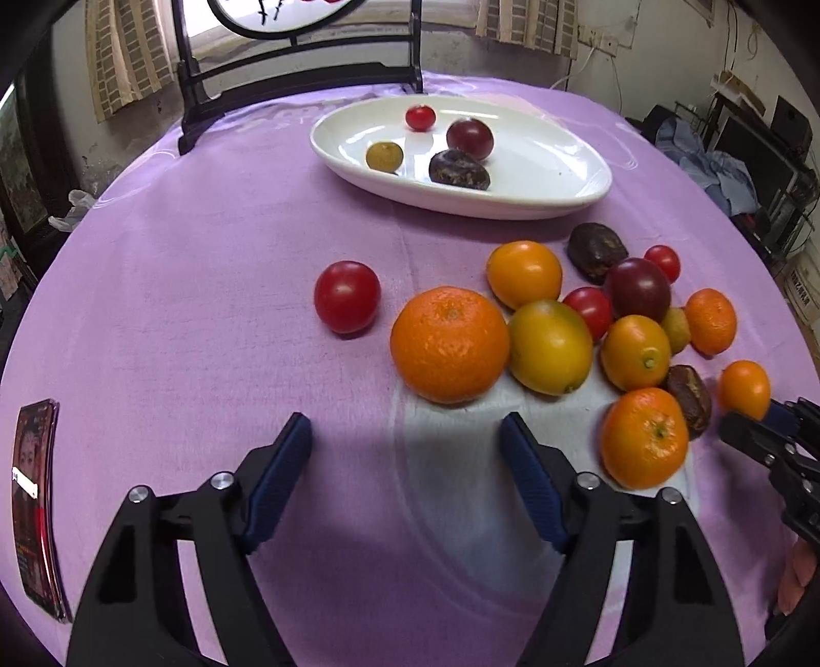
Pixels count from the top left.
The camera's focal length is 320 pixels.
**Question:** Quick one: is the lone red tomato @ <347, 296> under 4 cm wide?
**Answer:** Yes

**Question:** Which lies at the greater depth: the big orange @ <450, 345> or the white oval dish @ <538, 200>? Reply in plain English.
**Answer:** Of the big orange @ <450, 345> and the white oval dish @ <538, 200>, the more remote from the camera is the white oval dish.

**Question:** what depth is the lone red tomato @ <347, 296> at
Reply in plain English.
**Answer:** Seen from the camera, the lone red tomato @ <347, 296> lies at a depth of 12.9 cm.

